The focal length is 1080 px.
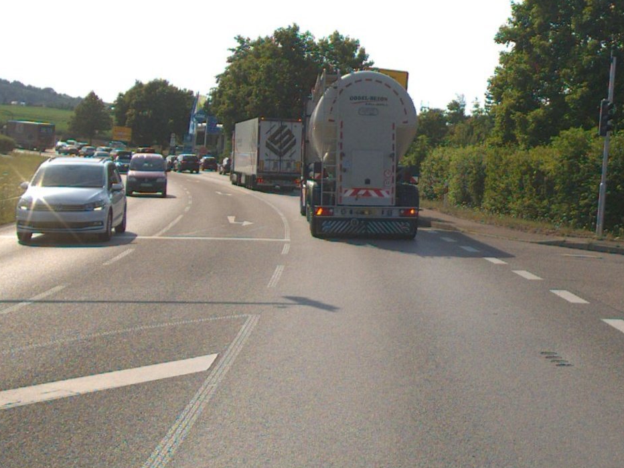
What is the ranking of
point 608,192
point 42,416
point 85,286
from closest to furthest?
point 42,416
point 85,286
point 608,192

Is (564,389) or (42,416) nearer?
(42,416)

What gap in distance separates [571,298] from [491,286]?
1.65 meters

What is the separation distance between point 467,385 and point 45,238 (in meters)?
17.0

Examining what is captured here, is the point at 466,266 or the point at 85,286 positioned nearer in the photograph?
the point at 85,286

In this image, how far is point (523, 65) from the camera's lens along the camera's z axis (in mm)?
38004

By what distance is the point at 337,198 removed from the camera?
2489 centimetres

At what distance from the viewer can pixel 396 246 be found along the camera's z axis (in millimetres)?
23139

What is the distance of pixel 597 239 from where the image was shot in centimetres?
2527

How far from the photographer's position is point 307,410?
7.22m

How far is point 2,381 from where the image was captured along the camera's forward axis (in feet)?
26.9

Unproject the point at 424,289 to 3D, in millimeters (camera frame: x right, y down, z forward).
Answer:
(1526, 723, 14719)

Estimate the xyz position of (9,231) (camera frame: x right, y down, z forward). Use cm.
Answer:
(-686, -7, 2585)

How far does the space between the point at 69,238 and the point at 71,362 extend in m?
15.1

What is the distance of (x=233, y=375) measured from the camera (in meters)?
8.44

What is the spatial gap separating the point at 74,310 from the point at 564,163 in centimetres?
2028

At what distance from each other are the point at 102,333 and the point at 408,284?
5.81 m

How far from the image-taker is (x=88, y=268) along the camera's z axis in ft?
57.0

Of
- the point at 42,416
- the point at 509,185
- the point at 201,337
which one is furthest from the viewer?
the point at 509,185

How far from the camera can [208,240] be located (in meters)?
23.6

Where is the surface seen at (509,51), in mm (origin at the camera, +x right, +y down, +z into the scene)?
(7428, -6584, 40159)

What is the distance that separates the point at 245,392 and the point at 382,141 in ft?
57.6

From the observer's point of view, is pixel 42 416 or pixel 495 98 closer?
pixel 42 416
